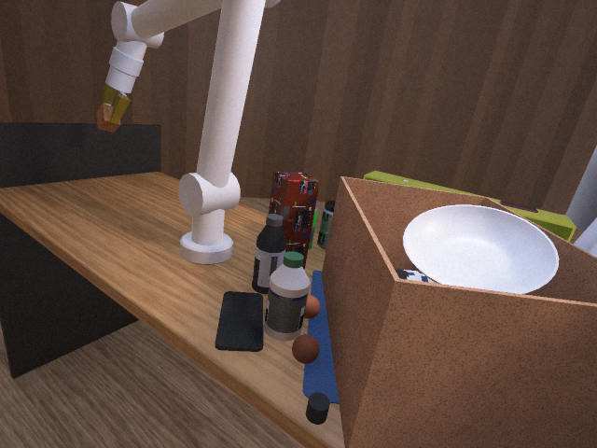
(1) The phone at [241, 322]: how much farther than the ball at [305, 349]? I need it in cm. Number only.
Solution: 7.3
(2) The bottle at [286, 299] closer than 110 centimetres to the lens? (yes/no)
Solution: Yes
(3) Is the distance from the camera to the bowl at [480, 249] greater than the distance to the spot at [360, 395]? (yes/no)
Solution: Yes
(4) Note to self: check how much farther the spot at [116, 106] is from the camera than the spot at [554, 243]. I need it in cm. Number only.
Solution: 39.5
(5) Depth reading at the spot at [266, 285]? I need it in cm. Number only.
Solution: 63.8
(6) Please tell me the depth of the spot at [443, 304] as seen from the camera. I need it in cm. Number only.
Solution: 30.5
